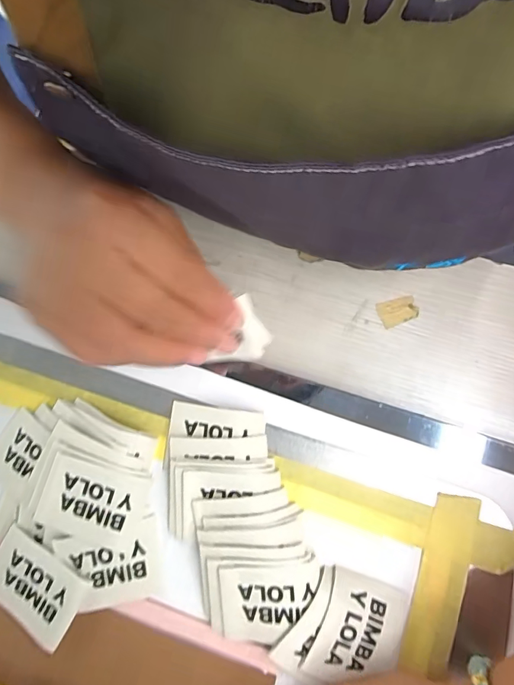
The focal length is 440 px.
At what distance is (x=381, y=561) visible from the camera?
0.243m

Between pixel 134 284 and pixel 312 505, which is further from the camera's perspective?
pixel 312 505

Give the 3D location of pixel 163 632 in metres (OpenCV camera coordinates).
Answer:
(-0.051, 0.158, 0.244)

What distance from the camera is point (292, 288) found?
0.294m

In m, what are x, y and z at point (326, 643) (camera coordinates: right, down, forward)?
(0.035, 0.154, 0.230)

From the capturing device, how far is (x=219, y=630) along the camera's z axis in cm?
23.9

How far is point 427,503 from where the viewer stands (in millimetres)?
248

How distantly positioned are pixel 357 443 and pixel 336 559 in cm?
6.3

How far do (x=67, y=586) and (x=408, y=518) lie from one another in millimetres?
190

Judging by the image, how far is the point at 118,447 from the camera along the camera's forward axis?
0.248 metres

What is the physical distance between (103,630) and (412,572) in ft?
0.557

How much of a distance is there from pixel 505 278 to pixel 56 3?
0.938ft

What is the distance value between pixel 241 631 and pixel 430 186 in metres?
0.235

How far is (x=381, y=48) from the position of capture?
0.155 meters

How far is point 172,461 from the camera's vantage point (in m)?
0.251

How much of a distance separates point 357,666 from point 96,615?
0.459 ft

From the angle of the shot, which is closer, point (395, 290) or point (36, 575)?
point (36, 575)

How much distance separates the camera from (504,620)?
238 millimetres

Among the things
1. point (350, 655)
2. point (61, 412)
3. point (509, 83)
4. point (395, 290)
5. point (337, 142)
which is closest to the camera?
point (509, 83)

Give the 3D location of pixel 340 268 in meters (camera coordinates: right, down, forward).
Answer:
(0.057, -0.051, 0.296)

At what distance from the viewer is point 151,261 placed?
7.37 inches

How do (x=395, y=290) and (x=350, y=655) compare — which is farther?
(x=395, y=290)

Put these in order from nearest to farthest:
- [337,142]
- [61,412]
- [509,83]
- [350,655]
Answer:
[509,83], [337,142], [350,655], [61,412]
